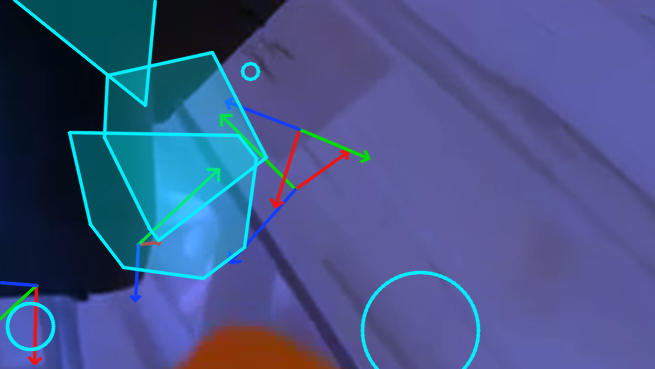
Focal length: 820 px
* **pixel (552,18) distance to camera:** 24.1 cm
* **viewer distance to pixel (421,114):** 24.1 cm
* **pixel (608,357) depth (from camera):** 21.4 cm
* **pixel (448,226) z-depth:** 23.0 cm
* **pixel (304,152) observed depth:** 24.4 cm
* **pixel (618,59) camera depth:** 23.4 cm
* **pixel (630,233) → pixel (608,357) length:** 3.1 cm
